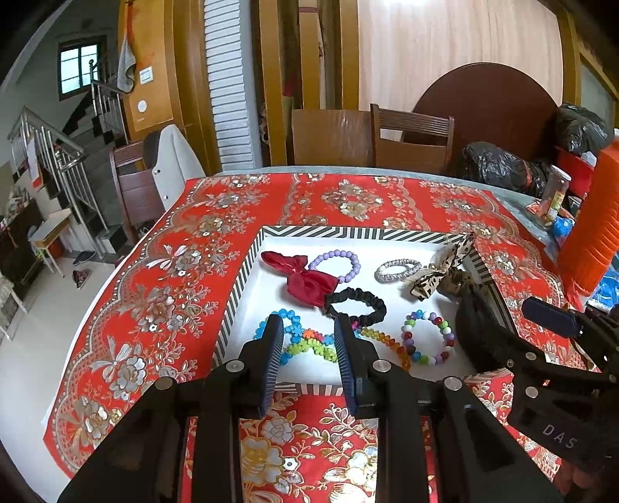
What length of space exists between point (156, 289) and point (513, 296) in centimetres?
55.7

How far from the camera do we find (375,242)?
0.349 m

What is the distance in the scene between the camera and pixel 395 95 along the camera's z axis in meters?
0.914

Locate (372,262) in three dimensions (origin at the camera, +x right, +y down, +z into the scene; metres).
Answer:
(0.090, 0.003, 0.335)

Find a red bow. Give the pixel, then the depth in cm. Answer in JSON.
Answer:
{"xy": [306, 279], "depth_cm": 28.7}

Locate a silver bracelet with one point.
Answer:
[399, 269]

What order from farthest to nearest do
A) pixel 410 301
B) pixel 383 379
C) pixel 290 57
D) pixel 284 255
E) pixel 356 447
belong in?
1. pixel 290 57
2. pixel 284 255
3. pixel 410 301
4. pixel 356 447
5. pixel 383 379

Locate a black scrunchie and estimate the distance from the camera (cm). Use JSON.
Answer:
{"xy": [356, 306], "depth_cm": 27.9}

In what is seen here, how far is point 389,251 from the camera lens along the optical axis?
34.9 cm

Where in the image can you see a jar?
(555,194)

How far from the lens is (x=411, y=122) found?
0.812 metres

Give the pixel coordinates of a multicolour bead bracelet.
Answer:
(426, 337)

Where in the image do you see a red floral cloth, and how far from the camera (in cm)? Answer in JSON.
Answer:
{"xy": [163, 294], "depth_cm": 30.1}

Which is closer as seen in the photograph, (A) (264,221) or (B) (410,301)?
(B) (410,301)

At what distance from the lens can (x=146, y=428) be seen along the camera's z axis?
45 mm

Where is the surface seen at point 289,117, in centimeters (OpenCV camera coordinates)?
(-9.7, -68.4, 99.6)

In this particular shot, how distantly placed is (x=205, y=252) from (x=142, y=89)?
1.128 metres

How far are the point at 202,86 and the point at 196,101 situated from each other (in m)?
0.082

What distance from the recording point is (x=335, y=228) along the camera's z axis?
0.342 metres

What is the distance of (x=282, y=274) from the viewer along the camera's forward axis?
322mm

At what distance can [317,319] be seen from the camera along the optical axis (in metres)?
0.267

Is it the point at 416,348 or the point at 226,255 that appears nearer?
the point at 416,348

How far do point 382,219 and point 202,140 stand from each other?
103.7 centimetres
